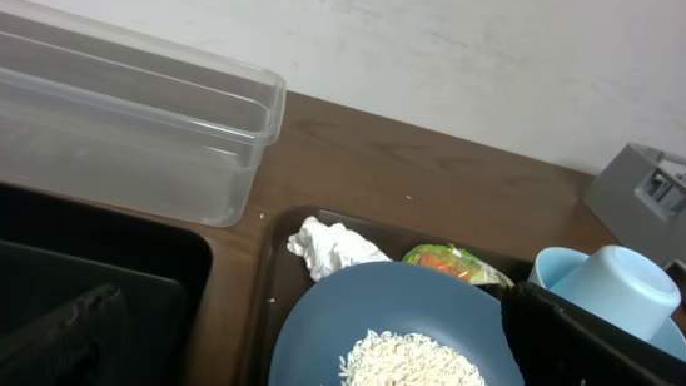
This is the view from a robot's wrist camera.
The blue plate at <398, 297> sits 201 mm from the gripper's fingertips.
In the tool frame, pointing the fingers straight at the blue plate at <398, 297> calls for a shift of 58 mm right and 134 mm down.
